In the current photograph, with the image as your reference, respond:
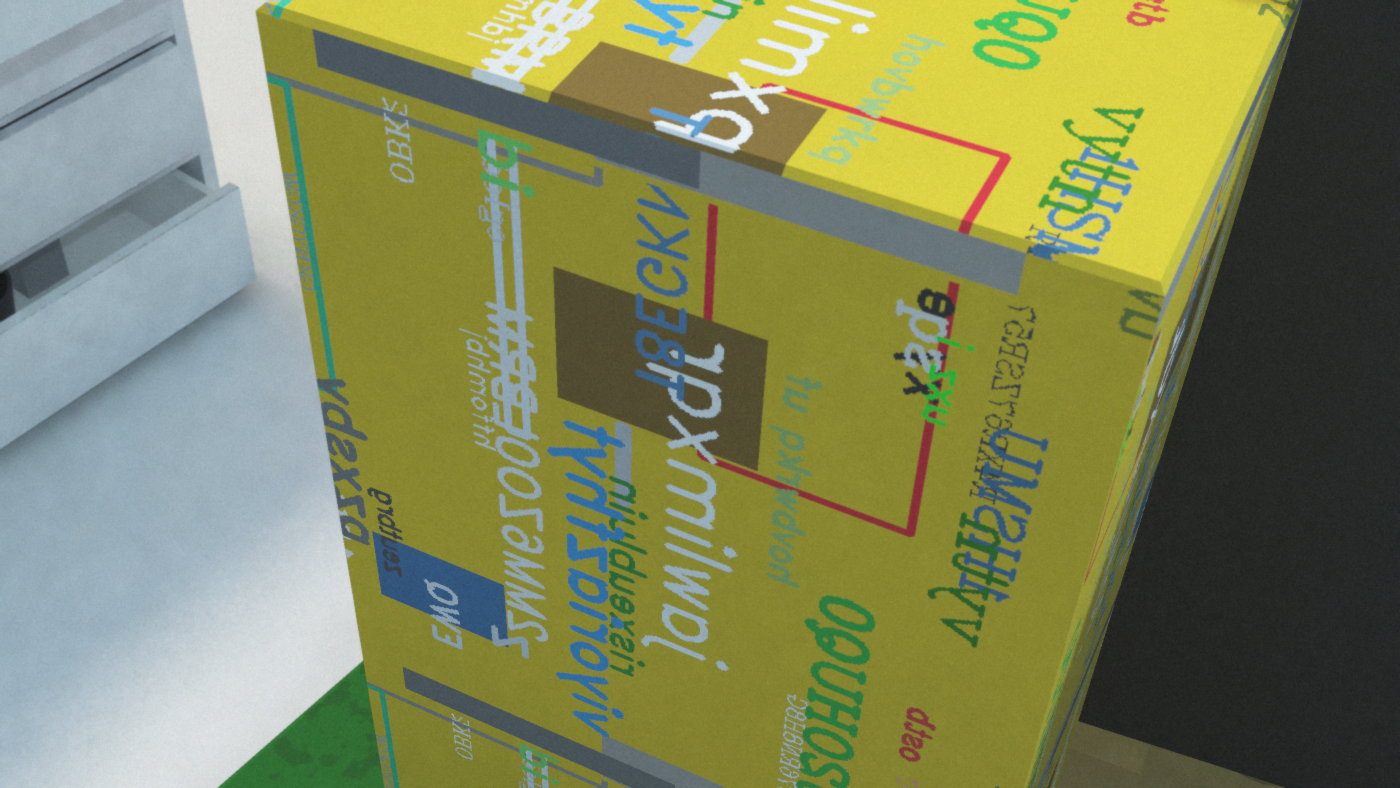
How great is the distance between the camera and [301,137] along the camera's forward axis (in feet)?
0.601

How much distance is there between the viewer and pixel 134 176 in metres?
1.461

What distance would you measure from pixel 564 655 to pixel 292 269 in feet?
4.719

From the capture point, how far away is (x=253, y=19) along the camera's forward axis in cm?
190.9

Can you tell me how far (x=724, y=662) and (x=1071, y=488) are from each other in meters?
0.059

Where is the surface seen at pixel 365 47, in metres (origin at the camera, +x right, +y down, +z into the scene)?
(-0.033, -0.034, 0.171)

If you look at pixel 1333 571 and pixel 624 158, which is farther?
pixel 1333 571

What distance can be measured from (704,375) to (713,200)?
2.3cm

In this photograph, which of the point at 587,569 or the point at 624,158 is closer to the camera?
the point at 624,158

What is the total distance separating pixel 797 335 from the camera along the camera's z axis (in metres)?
0.169

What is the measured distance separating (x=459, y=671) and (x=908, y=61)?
0.366 ft

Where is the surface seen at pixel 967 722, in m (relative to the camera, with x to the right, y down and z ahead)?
(0.030, 0.037, 0.195)

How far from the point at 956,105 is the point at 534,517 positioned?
2.93 inches

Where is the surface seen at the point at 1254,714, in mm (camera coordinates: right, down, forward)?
(94, 54, 296)

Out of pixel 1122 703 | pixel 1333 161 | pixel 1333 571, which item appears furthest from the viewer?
pixel 1122 703

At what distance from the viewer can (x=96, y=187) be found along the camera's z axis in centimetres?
143.3

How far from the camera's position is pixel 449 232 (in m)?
0.182

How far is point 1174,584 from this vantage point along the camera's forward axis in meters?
0.282

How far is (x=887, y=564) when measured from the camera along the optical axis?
0.185m

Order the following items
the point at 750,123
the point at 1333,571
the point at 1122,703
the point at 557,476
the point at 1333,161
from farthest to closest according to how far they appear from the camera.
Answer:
1. the point at 1122,703
2. the point at 1333,571
3. the point at 1333,161
4. the point at 557,476
5. the point at 750,123

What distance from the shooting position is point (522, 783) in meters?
0.250

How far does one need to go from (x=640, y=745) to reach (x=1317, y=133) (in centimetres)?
11.8

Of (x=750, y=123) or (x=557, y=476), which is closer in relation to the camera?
(x=750, y=123)
